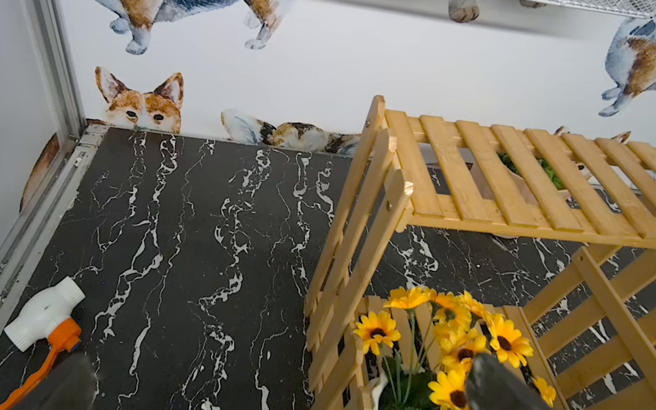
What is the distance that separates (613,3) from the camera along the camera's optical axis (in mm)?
455

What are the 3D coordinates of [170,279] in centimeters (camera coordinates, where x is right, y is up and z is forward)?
(-19.9, -8.6, 46.8)

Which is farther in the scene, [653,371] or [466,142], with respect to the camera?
[653,371]

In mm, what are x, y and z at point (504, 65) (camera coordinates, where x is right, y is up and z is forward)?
(283, 217, 640)

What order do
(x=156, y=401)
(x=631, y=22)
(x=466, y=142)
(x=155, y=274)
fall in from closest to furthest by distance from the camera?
1. (x=466, y=142)
2. (x=156, y=401)
3. (x=155, y=274)
4. (x=631, y=22)

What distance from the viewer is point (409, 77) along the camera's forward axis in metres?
0.634

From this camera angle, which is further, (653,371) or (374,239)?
(653,371)

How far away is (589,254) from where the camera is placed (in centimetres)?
45.7

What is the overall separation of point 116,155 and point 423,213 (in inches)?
20.61

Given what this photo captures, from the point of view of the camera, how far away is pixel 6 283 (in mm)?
426

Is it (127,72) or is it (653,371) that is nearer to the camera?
(653,371)

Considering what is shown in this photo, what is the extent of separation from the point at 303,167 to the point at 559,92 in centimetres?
45.6

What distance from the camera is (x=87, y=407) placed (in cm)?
9.0

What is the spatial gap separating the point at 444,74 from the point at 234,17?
0.352 meters

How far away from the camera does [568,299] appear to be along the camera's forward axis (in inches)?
24.06

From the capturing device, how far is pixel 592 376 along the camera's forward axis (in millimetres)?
456

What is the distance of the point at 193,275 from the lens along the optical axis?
47.9 centimetres

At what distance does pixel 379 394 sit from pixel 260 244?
25.2 cm

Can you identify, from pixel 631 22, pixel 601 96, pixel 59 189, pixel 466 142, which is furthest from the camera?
pixel 601 96

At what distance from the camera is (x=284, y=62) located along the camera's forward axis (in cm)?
58.5

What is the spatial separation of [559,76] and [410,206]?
1.922 feet

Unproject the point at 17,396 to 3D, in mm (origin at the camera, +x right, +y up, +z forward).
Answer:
(-289, -166, 342)

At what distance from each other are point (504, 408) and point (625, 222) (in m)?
0.249
